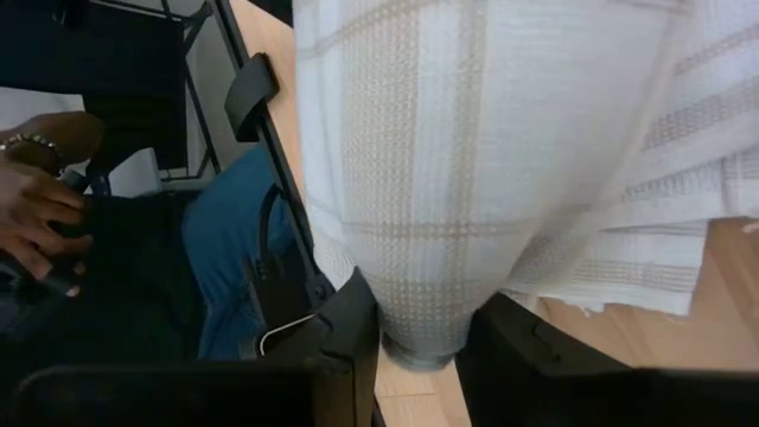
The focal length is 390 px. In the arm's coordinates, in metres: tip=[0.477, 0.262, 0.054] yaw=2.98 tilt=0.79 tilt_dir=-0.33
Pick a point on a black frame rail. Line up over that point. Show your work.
Black frame rail: at (282, 173)
Going straight down, the gripper lands at: (501, 243)
Gap right in the picture: about -0.138 m
Gap up in the picture: about 0.014 m
Picture right, in the arm's axes = (cos(yaw), sin(yaw)) = (cos(2.98), sin(2.98)) = (-0.987, 0.161)
Picture up, in the arm's axes = (-sin(yaw), cos(yaw)) = (-0.161, -0.987)
Move = gap right * picture right + gap up * picture up = -0.138 * (-0.987, 0.161) + 0.014 * (-0.161, -0.987) = (0.134, -0.036) m
New position = tip + move = (0.477, 0.262) + (0.134, -0.036) = (0.611, 0.226) m
Distance to move = sqrt(0.134^2 + (-0.036)^2) = 0.139 m
Lined up before moving (within 0.02 m)? 0.139 >= 0.02, so no
